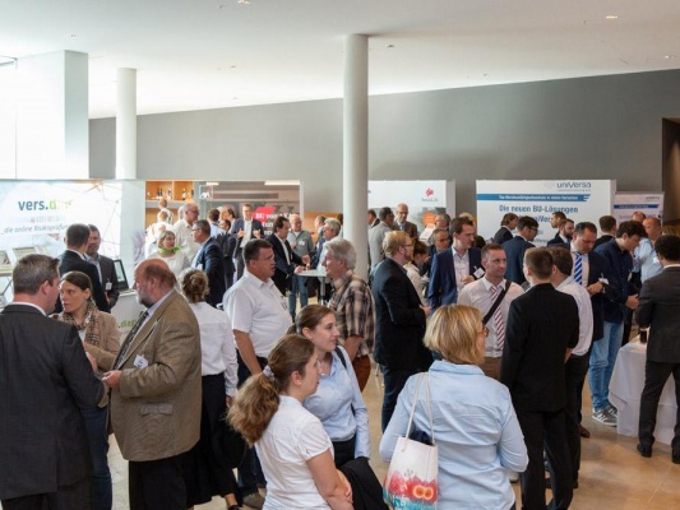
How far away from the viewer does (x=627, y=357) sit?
6093 mm

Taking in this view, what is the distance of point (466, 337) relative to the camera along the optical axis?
2762 mm

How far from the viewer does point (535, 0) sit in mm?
7520

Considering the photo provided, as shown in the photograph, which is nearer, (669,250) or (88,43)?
(669,250)

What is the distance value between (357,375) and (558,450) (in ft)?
3.72

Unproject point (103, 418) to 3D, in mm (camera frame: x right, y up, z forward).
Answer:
(-1172, -814, 4025)

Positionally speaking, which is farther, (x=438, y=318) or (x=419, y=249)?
(x=419, y=249)

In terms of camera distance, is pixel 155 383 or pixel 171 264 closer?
pixel 155 383

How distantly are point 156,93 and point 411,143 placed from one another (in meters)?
4.73

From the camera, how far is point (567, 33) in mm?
9241

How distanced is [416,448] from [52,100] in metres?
8.50

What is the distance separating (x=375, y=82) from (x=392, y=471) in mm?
11461

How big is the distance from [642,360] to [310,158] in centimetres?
1094

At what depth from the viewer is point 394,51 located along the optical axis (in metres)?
10.4

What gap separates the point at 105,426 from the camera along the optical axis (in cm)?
407

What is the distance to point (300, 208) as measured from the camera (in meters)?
15.1

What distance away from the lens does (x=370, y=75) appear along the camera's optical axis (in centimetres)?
1273

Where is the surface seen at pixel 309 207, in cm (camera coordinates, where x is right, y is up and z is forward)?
(-61, 96, 1628)

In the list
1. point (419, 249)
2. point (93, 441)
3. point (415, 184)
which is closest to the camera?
point (93, 441)

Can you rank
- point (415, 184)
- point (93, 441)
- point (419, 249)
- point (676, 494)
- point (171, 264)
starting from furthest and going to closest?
point (415, 184)
point (171, 264)
point (419, 249)
point (676, 494)
point (93, 441)

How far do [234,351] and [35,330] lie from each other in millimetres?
1434

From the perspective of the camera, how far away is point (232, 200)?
15467 mm

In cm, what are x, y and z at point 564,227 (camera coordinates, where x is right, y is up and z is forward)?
(236, 29, 857)
